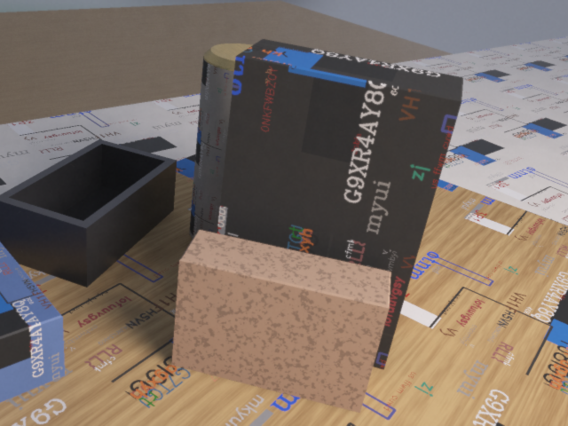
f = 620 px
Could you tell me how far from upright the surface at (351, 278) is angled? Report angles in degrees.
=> 90°.
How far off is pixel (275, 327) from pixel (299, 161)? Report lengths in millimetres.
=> 81 mm.
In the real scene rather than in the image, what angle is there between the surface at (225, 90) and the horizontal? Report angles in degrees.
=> 90°.
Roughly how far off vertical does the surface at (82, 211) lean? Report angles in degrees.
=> 90°.
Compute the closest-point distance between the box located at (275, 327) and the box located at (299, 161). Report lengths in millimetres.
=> 6 mm.
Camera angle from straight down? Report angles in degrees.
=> 62°.
